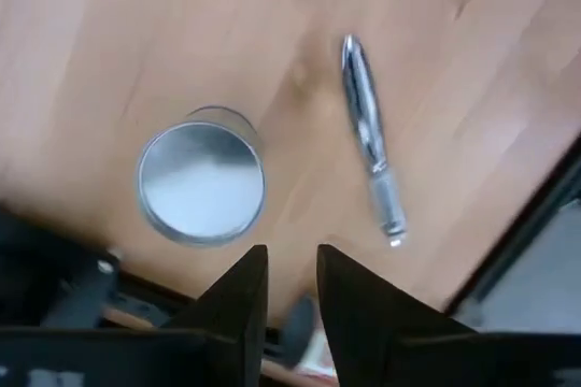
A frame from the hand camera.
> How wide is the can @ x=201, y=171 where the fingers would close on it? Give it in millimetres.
~64 mm.
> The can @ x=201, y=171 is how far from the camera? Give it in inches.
~7.0 in.
